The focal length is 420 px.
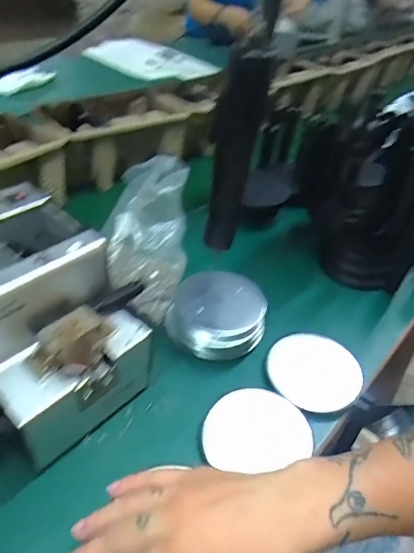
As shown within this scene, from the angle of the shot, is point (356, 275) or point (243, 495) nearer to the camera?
point (243, 495)

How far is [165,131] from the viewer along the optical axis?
2.215ft

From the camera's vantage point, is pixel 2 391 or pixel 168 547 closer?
pixel 168 547

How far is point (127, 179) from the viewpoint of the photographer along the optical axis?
61.0cm

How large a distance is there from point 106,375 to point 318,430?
20.1cm

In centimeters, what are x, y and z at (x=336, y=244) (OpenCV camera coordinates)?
(17.1, -4.2, 55.7)

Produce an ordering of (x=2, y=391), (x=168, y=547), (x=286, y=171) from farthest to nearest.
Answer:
1. (x=286, y=171)
2. (x=2, y=391)
3. (x=168, y=547)

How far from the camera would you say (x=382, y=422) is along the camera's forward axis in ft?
2.466

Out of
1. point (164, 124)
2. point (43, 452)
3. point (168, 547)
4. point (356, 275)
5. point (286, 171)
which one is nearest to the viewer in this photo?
point (168, 547)

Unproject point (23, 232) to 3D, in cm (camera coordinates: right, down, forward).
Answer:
(-16.5, -4.0, 38.3)

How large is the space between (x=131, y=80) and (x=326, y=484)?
1.109 metres

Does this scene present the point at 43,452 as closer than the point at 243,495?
No

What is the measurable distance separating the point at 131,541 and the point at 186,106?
2.219 feet

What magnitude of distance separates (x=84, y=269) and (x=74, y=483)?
0.579 ft

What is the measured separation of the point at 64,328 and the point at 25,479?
0.131 meters

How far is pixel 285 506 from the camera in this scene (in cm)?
26.1

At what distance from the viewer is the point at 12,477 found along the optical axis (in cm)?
34.3

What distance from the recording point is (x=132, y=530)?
0.869 ft

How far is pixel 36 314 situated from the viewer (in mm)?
348

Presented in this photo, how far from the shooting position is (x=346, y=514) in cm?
26.2

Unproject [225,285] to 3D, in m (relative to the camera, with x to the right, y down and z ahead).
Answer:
(0.021, 0.010, 0.485)

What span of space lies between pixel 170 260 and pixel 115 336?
0.615ft

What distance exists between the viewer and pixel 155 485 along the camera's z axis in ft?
0.966
